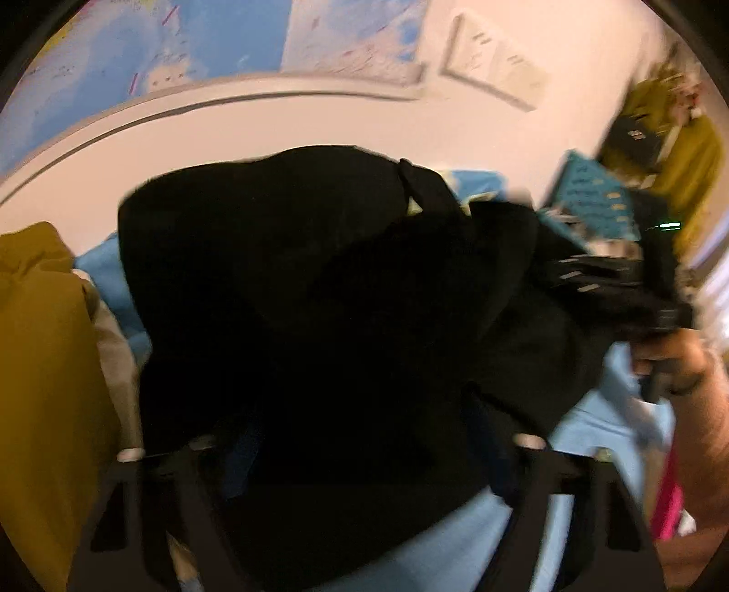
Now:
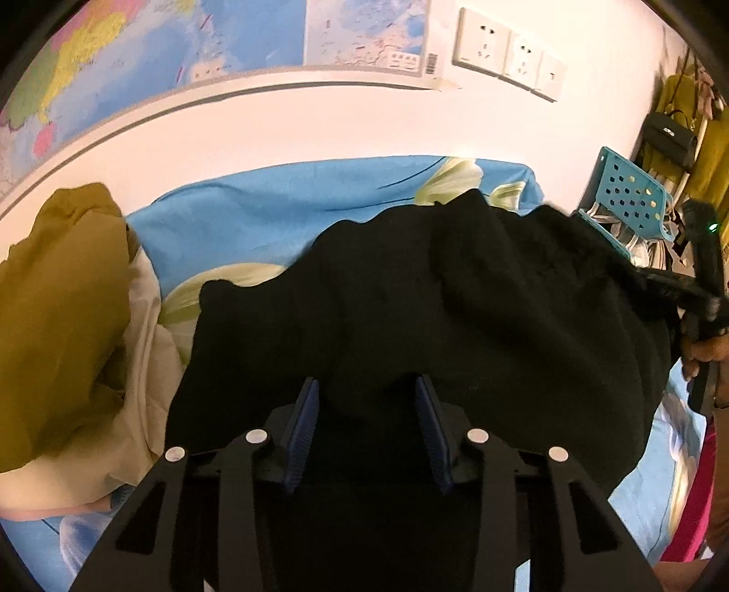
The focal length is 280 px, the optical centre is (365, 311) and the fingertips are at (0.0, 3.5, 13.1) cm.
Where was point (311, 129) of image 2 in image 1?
[281, 146]
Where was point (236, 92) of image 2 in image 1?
[199, 104]
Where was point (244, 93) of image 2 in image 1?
[208, 105]
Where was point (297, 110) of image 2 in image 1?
[267, 125]
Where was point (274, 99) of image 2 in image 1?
[241, 113]
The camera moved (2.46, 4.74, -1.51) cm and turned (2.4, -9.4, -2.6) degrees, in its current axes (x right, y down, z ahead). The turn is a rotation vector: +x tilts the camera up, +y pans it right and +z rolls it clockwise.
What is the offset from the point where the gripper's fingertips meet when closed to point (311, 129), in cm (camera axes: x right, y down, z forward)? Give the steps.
In image 1: (281, 146)
Lens distortion: too large to triangulate
Estimated depth ≈ 23.9 cm
Right of the camera ≈ -5.5 cm
Down from the camera ≈ -18.7 cm
From the fingertips = (right, down, depth) - fingertips = (-5.5, -18.7, 23.9) - (0.0, 3.5, 13.1) = (-5.5, -22.2, 10.8) cm
Between the fingers? no
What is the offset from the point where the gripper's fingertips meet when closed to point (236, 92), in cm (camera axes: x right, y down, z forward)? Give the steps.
In image 1: (199, 104)
Lens distortion: too large to triangulate
Estimated depth ≈ 17.5 cm
Right of the camera ≈ -11.6 cm
Down from the camera ≈ -19.9 cm
From the fingertips = (right, down, depth) - fingertips = (-11.6, -19.9, 17.5) - (0.0, 3.5, 13.1) = (-11.6, -23.4, 4.4) cm
Between the fingers? no
